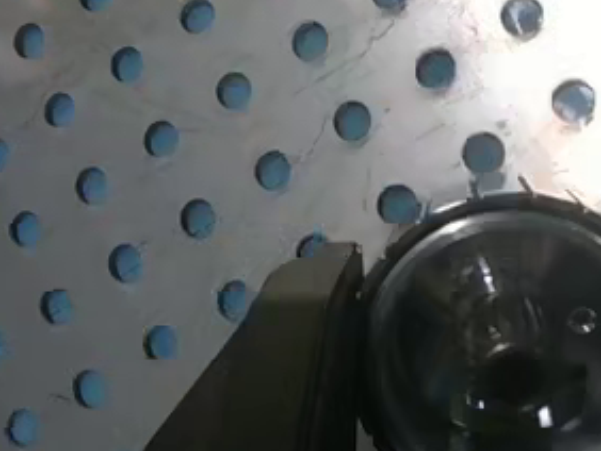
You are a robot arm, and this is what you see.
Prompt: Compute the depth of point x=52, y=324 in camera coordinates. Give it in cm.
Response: Approx. 15.1 cm.

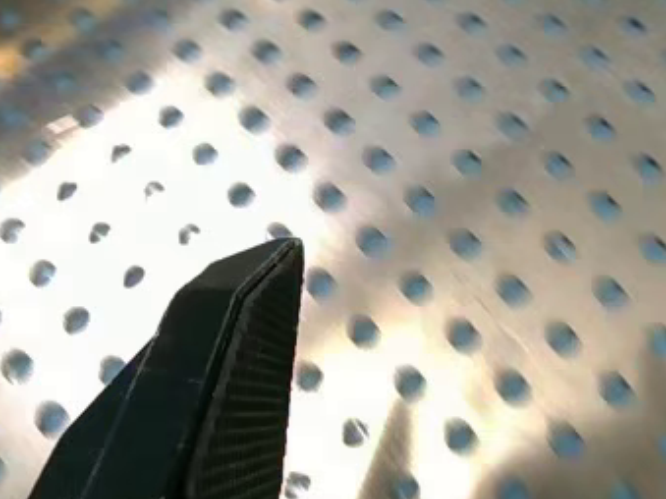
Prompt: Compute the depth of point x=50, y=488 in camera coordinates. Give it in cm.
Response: Approx. 6.6 cm.

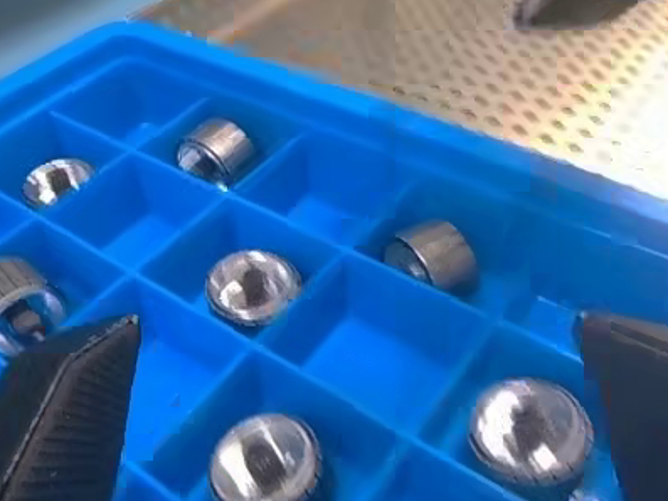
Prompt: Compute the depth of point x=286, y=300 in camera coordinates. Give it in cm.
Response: Approx. 24.0 cm.

